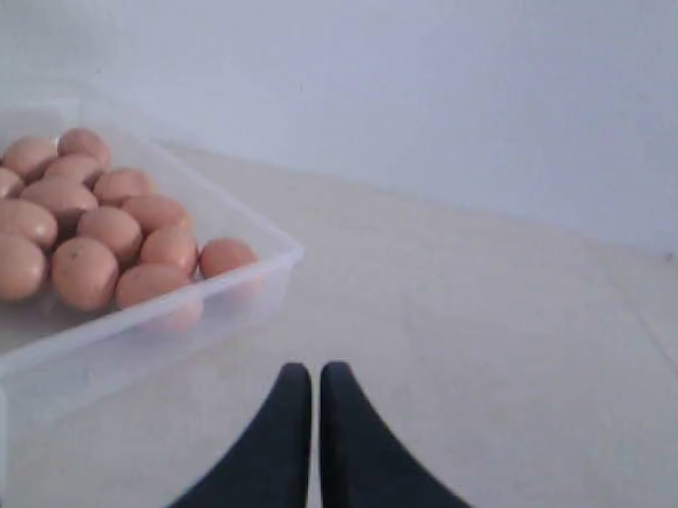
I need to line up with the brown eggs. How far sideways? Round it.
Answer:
left: 15 cm
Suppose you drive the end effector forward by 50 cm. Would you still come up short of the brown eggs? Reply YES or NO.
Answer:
NO
